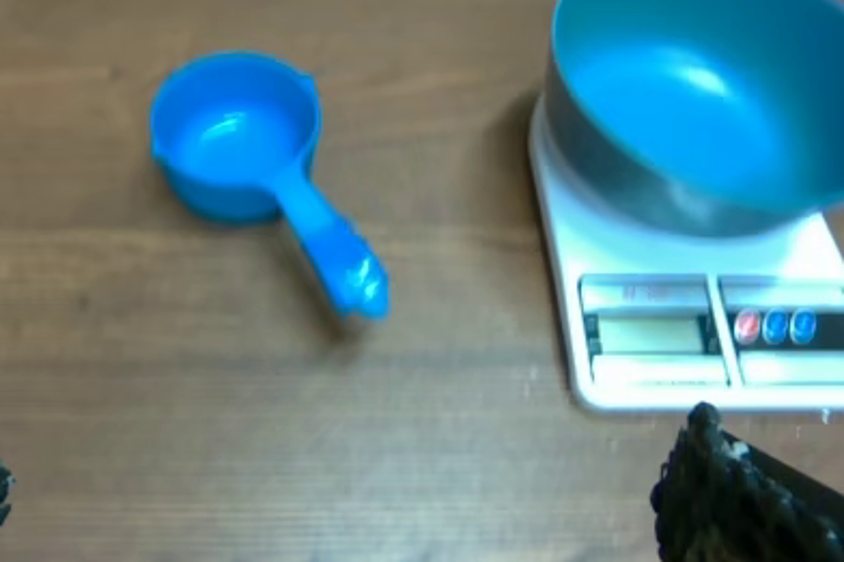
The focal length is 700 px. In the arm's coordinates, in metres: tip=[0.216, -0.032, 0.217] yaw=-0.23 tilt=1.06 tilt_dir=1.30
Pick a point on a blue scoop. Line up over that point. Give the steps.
Blue scoop: at (237, 104)
Where the gripper would land: below the image
Gap right in the image ≈ -0.047 m
Gap up in the image ≈ 0.254 m
Image right, in the arm's axes = (cos(yaw), sin(yaw)) = (cos(-0.23), sin(-0.23)) = (0.974, -0.228)
Image up, in the arm's axes = (-sin(yaw), cos(yaw)) = (0.228, 0.974)
Move = gap right * image right + gap up * image up = -0.047 * (0.974, -0.228) + 0.254 * (0.228, 0.974) = (0.012, 0.258) m
New position = tip + move = (0.216, -0.032) + (0.012, 0.258) = (0.228, 0.226) m
Length of the move = sqrt(0.012^2 + 0.258^2) = 0.258 m
Lined up before the move (within 0.02 m)? 0.258 >= 0.02, so no
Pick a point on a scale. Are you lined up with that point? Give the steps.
Scale: at (705, 319)
Where the gripper would land: below the image
Gap right in the image ≈ 0.195 m
Gap up in the image ≈ 0.126 m
Image right, in the arm's axes = (cos(yaw), sin(yaw)) = (cos(-0.23), sin(-0.23)) = (0.974, -0.228)
Image up, in the arm's axes = (-sin(yaw), cos(yaw)) = (0.228, 0.974)
Move = gap right * image right + gap up * image up = 0.195 * (0.974, -0.228) + 0.126 * (0.228, 0.974) = (0.219, 0.078) m
New position = tip + move = (0.216, -0.032) + (0.219, 0.078) = (0.435, 0.046) m
Length of the move = sqrt(0.219^2 + 0.078^2) = 0.232 m
Lined up (within 0.02 m)? 0.232 >= 0.02, so no
